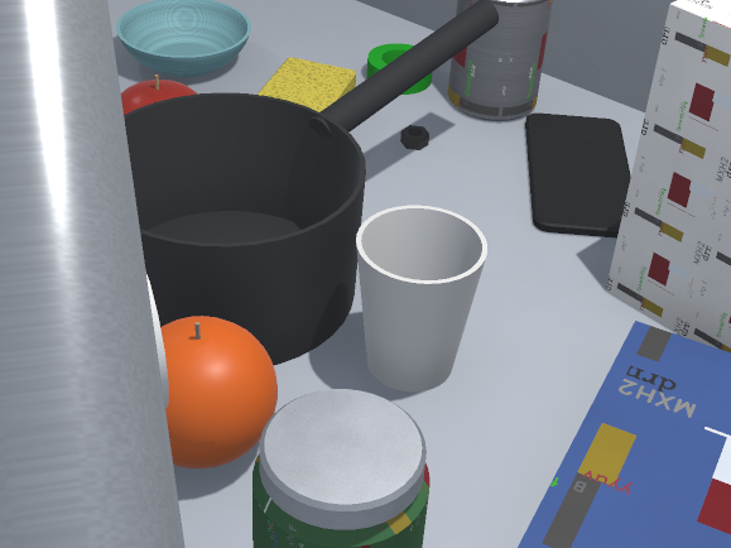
Which is nearer to us in this shot, the nut @ x=414, y=138 or the spot at pixel x=283, y=307?
The spot at pixel x=283, y=307.
the spot at pixel x=719, y=262 further from lens than the pot @ x=264, y=193
Answer yes or no.
No.
Not the pixel distance, the real one: how far is the can @ x=509, y=48 from the pot @ x=264, y=193? Roughly is fine.
0.24 meters.
How far does the spot at pixel x=520, y=87 lie from the point of view of this shot? Roughly is fine.
0.94 meters.
Distance of the spot at pixel x=331, y=134 from the lens? Roughly is fine.
0.76 meters.
In this photo, does the spot at pixel x=463, y=460 lie less than 0.9 meters from the point the shot was taken from? Answer yes or no.
Yes.
Report the depth value at the can @ x=509, y=48. Roughly is fine.
0.91 meters.
Which one is more in the foreground, the spot at pixel x=542, y=375 or the spot at pixel x=8, y=354?
The spot at pixel x=8, y=354.
